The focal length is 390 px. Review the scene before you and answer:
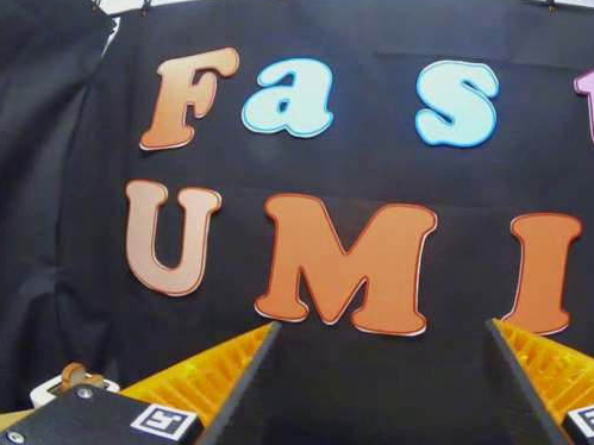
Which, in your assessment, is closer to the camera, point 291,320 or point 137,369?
point 291,320

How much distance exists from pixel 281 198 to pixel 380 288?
305 millimetres

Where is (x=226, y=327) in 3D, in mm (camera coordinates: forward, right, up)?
(875, -172, -282)

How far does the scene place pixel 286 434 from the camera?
31.67 inches

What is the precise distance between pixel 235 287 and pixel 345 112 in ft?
1.704

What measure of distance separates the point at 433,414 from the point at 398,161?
0.649 m

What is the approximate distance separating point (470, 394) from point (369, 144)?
669 millimetres

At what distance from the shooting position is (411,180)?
781 millimetres

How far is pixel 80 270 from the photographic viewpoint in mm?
1012

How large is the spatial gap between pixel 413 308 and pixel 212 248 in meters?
0.471

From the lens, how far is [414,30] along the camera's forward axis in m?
0.825

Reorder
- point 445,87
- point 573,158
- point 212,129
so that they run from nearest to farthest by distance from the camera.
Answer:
point 573,158 → point 445,87 → point 212,129

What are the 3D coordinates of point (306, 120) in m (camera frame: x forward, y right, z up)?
(0.868, 0.017, 0.265)

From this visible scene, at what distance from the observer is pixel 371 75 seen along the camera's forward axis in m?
0.836

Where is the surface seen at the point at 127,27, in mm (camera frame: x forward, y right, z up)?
(1109, -637, 720)

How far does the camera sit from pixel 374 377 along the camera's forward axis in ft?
2.509

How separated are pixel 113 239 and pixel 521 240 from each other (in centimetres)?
101.1

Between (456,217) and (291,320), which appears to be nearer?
(456,217)

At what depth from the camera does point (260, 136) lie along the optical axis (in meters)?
0.900

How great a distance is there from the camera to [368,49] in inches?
33.51

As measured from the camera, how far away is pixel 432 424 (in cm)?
71.9

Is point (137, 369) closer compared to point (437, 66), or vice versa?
point (437, 66)

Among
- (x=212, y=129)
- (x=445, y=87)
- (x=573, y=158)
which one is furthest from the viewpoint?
(x=212, y=129)
